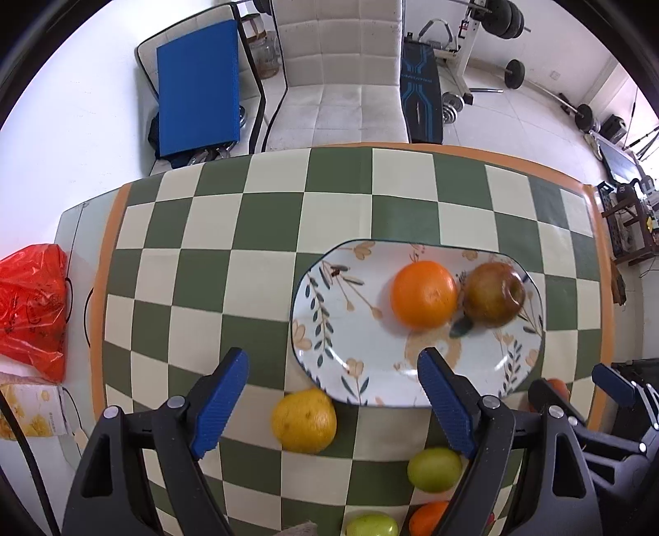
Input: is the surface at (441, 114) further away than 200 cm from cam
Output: no
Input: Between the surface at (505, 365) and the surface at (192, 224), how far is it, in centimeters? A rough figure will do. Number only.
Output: 42
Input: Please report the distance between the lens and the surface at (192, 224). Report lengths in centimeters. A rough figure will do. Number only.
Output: 29
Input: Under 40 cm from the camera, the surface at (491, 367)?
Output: yes
